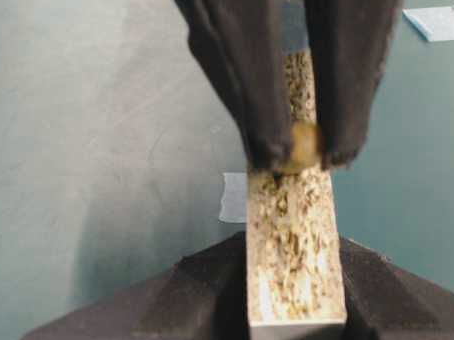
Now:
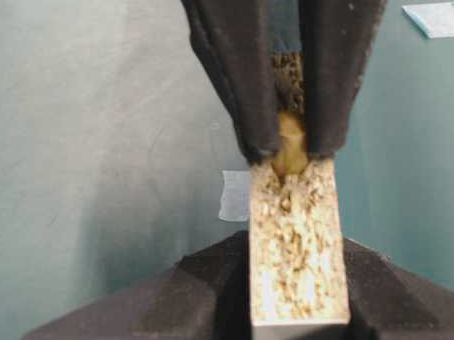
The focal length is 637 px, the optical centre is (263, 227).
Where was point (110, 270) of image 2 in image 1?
[110, 271]
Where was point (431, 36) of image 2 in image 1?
[431, 40]
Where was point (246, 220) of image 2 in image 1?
[244, 221]
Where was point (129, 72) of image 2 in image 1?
[130, 74]
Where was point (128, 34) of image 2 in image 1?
[129, 37]
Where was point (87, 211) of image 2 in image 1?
[87, 212]
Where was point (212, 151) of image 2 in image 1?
[213, 153]
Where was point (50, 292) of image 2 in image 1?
[50, 292]
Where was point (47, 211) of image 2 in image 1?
[47, 212]
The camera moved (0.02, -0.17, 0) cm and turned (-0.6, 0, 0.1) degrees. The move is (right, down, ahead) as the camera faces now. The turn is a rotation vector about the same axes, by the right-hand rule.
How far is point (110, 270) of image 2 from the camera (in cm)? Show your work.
In image 1: (110, 271)
Lens distortion: small
Corrected for the turn = (110, 271) rotated by (0.6, 0, -0.1) degrees = (110, 265)
Disparity in y = 265 - 270 = -5 px, too small to triangulate
Depth by eye ~ 17.2 cm
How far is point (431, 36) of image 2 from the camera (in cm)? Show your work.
In image 1: (431, 40)
Lens distortion: small
Corrected for the turn = (431, 40) rotated by (0.6, 0, -0.1) degrees = (431, 32)
Disparity in y = 32 - 36 = -4 px, too small to triangulate
Depth by eye ~ 21.5 cm
